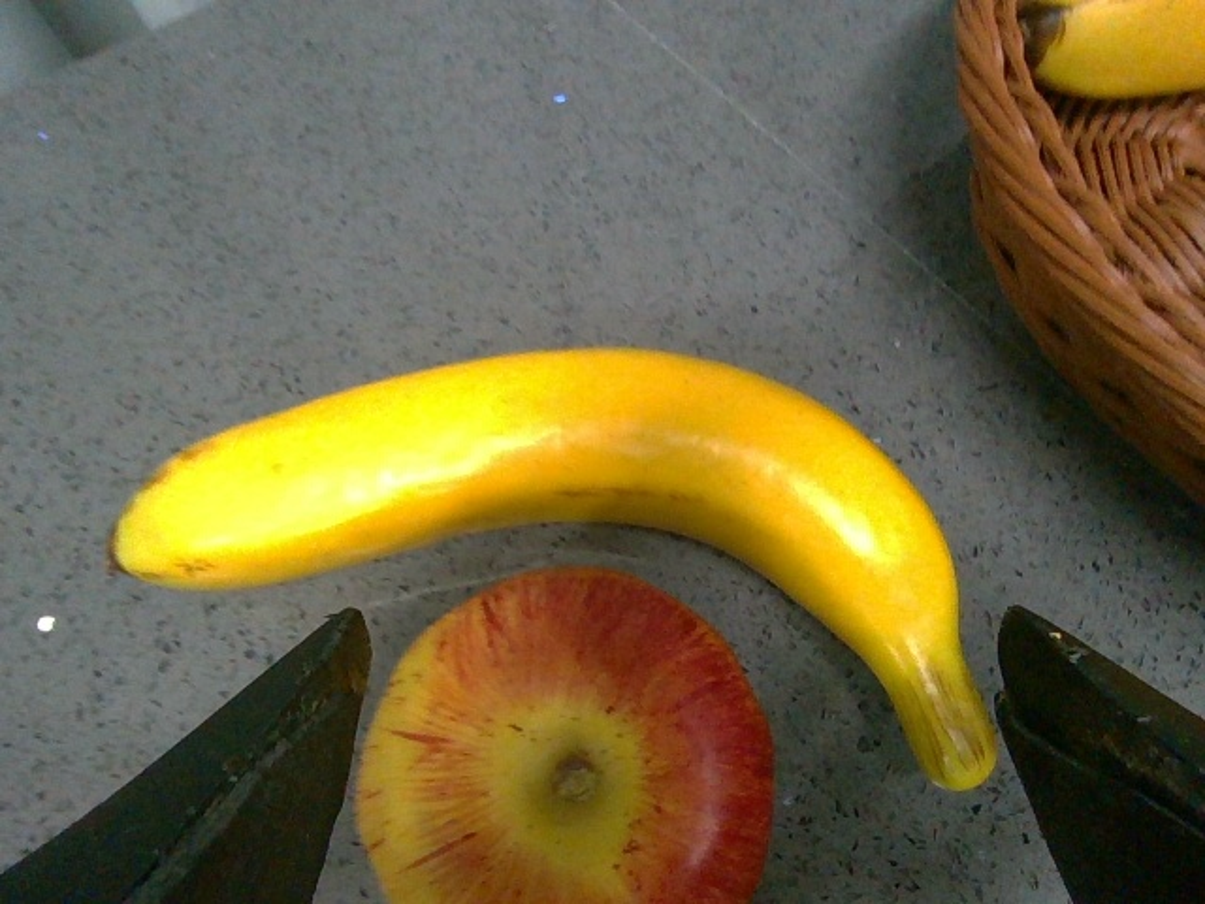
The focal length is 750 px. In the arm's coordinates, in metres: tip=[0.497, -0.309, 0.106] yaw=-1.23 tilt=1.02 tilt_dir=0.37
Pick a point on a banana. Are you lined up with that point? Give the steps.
Banana: pixel (691, 447)
Going straight down, the gripper lands at: (663, 646)
Gap right in the picture ≈ 0.008 m
Gap up in the picture ≈ 0.047 m
Picture right, in the arm's axes = (cos(yaw), sin(yaw)) = (cos(-1.23), sin(-1.23)) = (0.334, -0.942)
Picture up, in the arm's axes = (-sin(yaw), cos(yaw)) = (0.942, 0.334)
Move = gap right · picture right + gap up · picture up = 0.008 · (0.334, -0.942) + 0.047 · (0.942, 0.334) = (0.047, 0.008) m
Goal = tip + move = (0.497, -0.309) + (0.047, 0.008) = (0.544, -0.301) m
Distance to move = √(0.047² + 0.008²) = 0.048 m
Lined up (within 0.02 m)? 0.048 ≥ 0.02, so no
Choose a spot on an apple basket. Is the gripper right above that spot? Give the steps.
Apple basket: pixel (1085, 306)
Going straight down, the gripper lands at: (663, 646)
Gap right in the picture ≈ 0.085 m
Gap up in the picture ≈ 0.069 m
Picture right, in the arm's axes = (cos(yaw), sin(yaw)) = (cos(-1.23), sin(-1.23)) = (0.334, -0.942)
Picture up, in the arm's axes = (-sin(yaw), cos(yaw)) = (0.942, 0.334)
Move = gap right · picture right + gap up · picture up = 0.085 · (0.334, -0.942) + 0.069 · (0.942, 0.334) = (0.093, -0.057) m
Goal = tip + move = (0.497, -0.309) + (0.093, -0.057) = (0.590, -0.366) m
Distance to move = √(0.093² + (-0.057)²) = 0.109 m
Lined up (within 0.02 m)? 0.109 ≥ 0.02, so no
